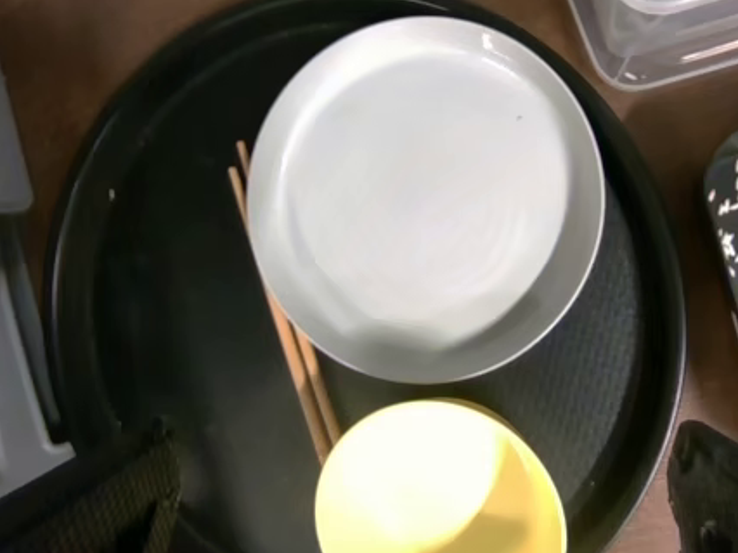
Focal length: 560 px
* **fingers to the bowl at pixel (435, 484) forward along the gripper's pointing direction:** 15.0cm
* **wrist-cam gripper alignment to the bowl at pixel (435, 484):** right: 0.7cm, down: 17.4cm
